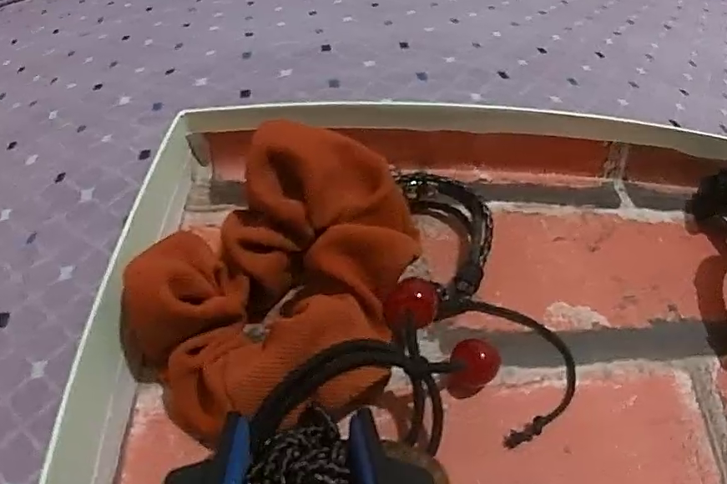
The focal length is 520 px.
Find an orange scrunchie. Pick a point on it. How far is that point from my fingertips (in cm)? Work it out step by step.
Where the fingertips would meet: at (292, 424), depth ≈ 13.1 cm
Orange scrunchie: at (327, 222), depth ≈ 15.2 cm
Forward = object depth - fingertip depth = 15.2 - 13.1 = 2.1 cm
Right of the fingertips ≈ 1.0 cm
Down from the fingertips ≈ -5.5 cm
Straight-line distance = √(forward² + right² + down²) = √(2.1² + 1.0² + (-5.5)²) = 6.0 cm
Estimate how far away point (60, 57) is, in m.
0.387
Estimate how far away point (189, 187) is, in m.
0.223
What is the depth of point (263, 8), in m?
0.401
